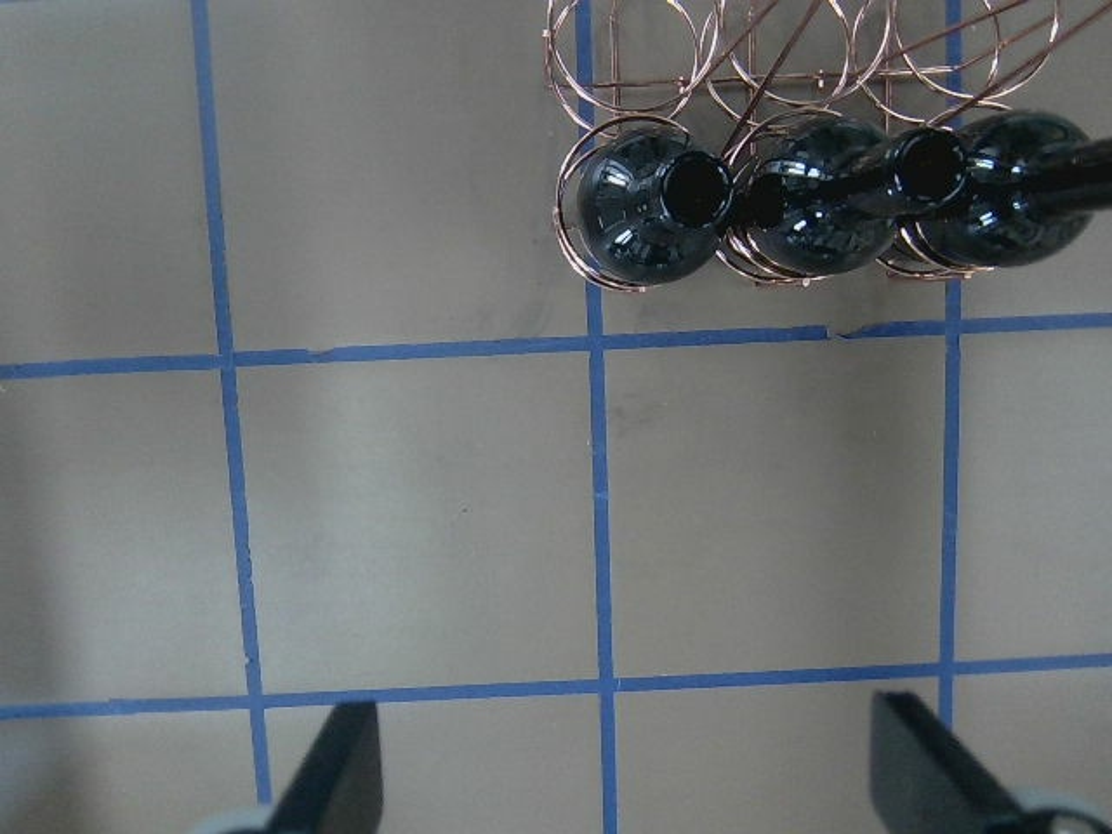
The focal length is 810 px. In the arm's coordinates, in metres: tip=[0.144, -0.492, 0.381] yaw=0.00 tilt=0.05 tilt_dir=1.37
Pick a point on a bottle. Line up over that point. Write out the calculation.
Bottle: at (654, 198)
Going straight down, the gripper lands at: (574, 465)
Gap right in the image ~ 0.025 m
Gap up in the image ~ 0.125 m
Image right, in the arm's axes = (cos(yaw), sin(yaw)) = (cos(0.00), sin(0.00)) = (1.000, 0.000)
Image up, in the arm's axes = (-sin(yaw), cos(yaw)) = (0.000, 1.000)
Move = gap right * image right + gap up * image up = 0.025 * (1.000, 0.000) + 0.125 * (0.000, 1.000) = (0.025, 0.125) m
Target = tip + move = (0.144, -0.492) + (0.025, 0.125) = (0.169, -0.367) m
Length of the move = sqrt(0.025**2 + 0.125**2) = 0.127 m
Lined up before the move (within 0.02 m)? 0.127 >= 0.02, so no
